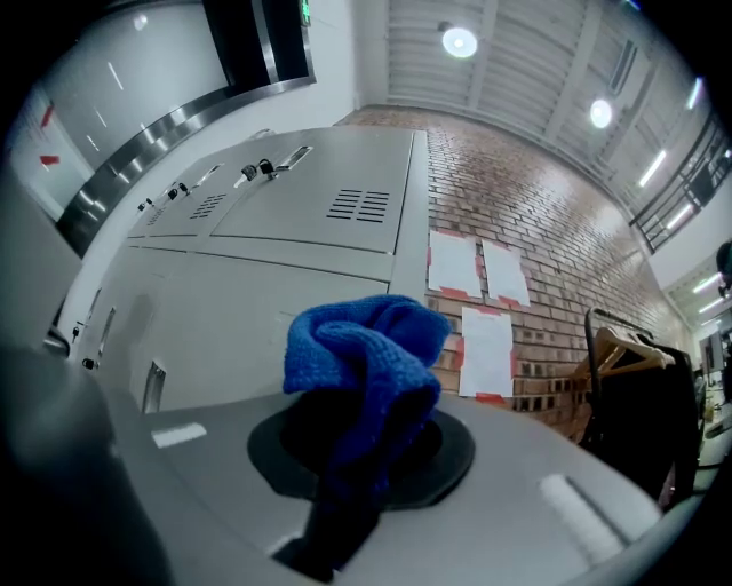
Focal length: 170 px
Input: Please verify whether the lens is less than 0.09 m from the cabinet at pixel (264, 264). Yes or no?
Output: no
Input: Is the point at (451, 240) more than 0.97 m from where the picture was taken? Yes or no?
Output: no
Input: What's the distance between the point at (453, 319) and the cabinet at pixel (264, 264)?
Output: 0.582 m
Input: How far is it from the point at (273, 237) over to the point at (451, 240)?
Output: 0.744 m
Input: Give the 3D distance separating the point at (493, 176) and the point at (397, 157).
Output: 1.431 m
Input: Is the point at (453, 319) out past 1 m from the camera? Yes or no?
Output: no
Input: Are the camera and the point at (516, 254) separated by more than 0.4 m? Yes or no?
Output: yes
